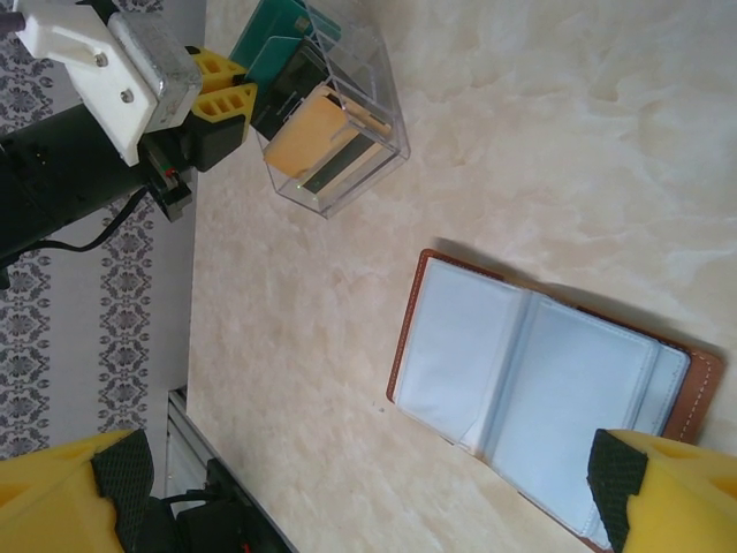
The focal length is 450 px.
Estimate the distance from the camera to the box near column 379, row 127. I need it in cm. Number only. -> 30.4
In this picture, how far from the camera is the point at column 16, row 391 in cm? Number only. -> 62.0
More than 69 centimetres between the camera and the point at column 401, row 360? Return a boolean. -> False
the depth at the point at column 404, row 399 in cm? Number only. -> 27.3
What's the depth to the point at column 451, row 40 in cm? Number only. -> 27.2
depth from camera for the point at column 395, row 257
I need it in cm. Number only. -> 31.3
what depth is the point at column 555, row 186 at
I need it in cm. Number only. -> 22.1
